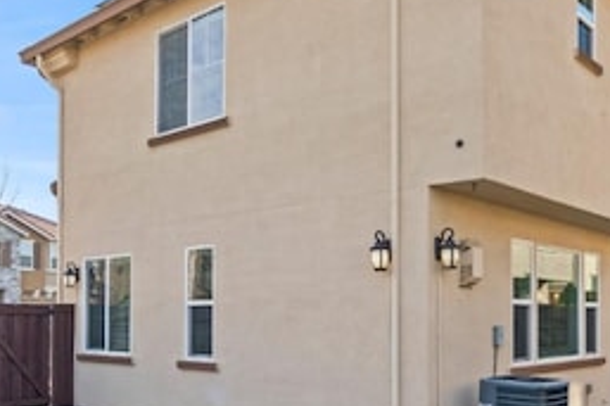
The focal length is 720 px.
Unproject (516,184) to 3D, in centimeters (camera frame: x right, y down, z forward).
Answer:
(210, -17, 714)

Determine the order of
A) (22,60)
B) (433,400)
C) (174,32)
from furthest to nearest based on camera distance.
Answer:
(22,60) → (174,32) → (433,400)

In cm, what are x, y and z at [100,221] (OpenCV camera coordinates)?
(-318, 33, 1129)

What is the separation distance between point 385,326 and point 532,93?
287 cm

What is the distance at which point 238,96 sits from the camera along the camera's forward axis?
9216mm

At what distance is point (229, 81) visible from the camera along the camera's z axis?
937 cm

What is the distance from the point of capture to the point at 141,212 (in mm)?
10492

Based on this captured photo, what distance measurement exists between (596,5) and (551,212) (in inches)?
106

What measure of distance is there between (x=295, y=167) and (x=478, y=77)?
245 centimetres

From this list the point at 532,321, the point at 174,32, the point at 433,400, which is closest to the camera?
the point at 433,400

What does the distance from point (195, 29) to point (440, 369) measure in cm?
572

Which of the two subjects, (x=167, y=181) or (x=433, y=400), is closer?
(x=433, y=400)

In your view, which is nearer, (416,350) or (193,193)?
(416,350)

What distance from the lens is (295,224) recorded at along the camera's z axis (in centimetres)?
829

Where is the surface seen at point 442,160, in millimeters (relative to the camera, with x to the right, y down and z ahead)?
(1336, -394, 6989)

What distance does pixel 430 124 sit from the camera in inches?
281

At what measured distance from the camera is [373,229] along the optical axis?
24.6ft

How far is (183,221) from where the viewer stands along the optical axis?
31.9 feet

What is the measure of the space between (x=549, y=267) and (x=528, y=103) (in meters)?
2.56

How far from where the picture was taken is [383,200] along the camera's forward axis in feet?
24.4

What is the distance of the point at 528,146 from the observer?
7392 millimetres

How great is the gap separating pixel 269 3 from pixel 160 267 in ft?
12.5

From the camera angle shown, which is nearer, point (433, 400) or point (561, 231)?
point (433, 400)
